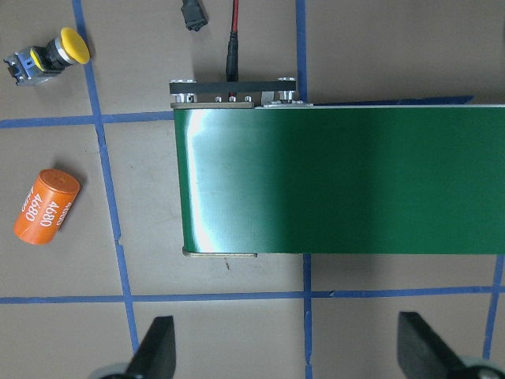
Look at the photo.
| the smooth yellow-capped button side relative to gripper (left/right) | left |
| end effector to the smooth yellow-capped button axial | 24.3 cm |
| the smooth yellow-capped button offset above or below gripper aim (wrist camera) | up by 18.2 cm |
